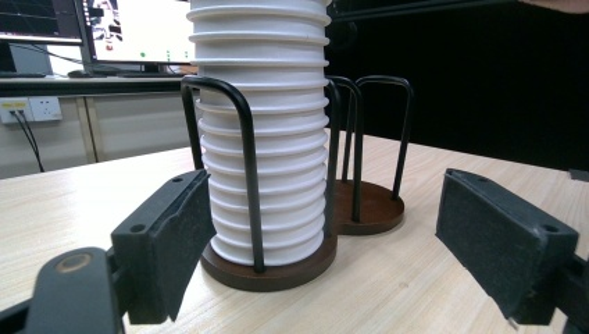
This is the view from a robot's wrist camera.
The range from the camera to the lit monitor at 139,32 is 148.8 cm.
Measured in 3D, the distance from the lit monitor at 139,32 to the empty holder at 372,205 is 162.5 cm.
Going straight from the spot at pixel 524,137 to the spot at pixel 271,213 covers 78.5 cm.
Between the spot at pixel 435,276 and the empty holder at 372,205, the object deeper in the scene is the empty holder at 372,205.
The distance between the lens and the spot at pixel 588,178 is 38.6 cm.
